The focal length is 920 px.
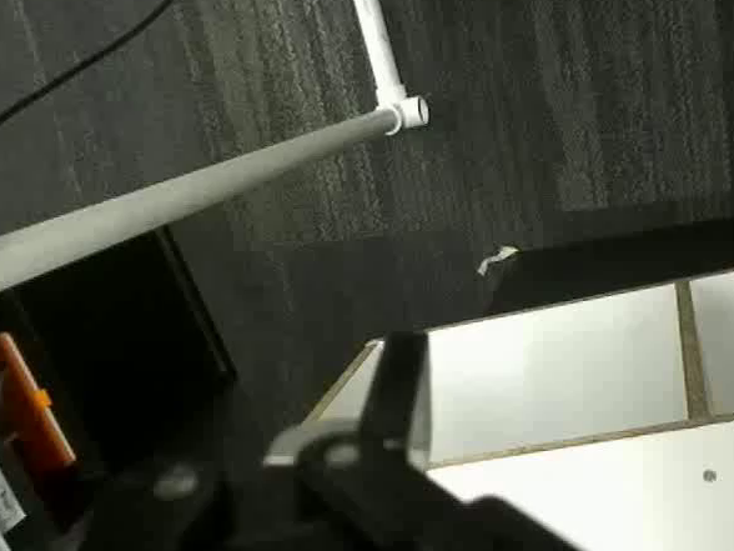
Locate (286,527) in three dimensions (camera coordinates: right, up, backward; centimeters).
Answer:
(-1.0, -3.1, -11.2)

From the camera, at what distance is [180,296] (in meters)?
1.517

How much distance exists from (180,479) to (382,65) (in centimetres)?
125.6

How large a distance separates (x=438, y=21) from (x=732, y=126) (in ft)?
1.442

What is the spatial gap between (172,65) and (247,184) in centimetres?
59.6

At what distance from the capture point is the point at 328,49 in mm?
1376

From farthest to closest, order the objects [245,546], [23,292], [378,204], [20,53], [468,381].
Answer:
[20,53]
[378,204]
[23,292]
[468,381]
[245,546]

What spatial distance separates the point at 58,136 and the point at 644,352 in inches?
42.72

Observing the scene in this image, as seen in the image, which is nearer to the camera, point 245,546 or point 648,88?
point 245,546

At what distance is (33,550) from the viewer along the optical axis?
43.58 inches

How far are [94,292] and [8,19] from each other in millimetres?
494

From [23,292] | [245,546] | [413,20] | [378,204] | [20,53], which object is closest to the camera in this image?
[245,546]

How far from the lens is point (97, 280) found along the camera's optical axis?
53.07 inches

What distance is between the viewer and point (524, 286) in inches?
47.35

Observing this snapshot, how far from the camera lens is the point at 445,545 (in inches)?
3.50

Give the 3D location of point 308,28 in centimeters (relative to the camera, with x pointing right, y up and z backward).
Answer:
(-8.0, 35.9, -137.8)

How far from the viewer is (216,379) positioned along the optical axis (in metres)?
1.551

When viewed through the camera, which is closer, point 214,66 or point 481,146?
point 481,146

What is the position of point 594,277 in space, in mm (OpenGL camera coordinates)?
(295, -3, -1161)

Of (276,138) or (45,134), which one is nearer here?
(276,138)

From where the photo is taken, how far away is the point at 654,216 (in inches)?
51.11

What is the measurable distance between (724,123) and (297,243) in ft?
2.211

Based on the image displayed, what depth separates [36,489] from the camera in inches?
46.87
